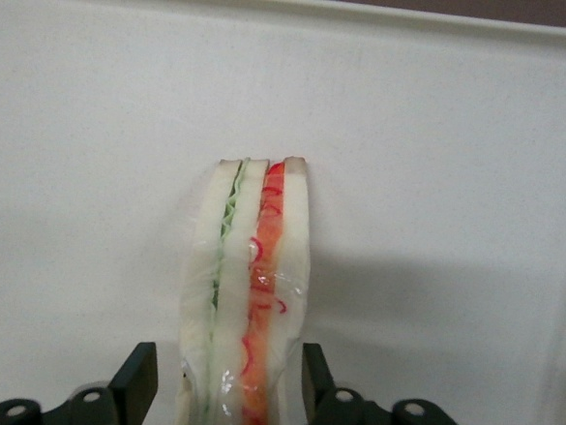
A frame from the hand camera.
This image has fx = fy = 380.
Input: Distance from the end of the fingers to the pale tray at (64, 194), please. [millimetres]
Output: 133
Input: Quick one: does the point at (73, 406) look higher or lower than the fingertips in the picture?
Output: lower
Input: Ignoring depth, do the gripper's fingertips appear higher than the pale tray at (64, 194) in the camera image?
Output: no
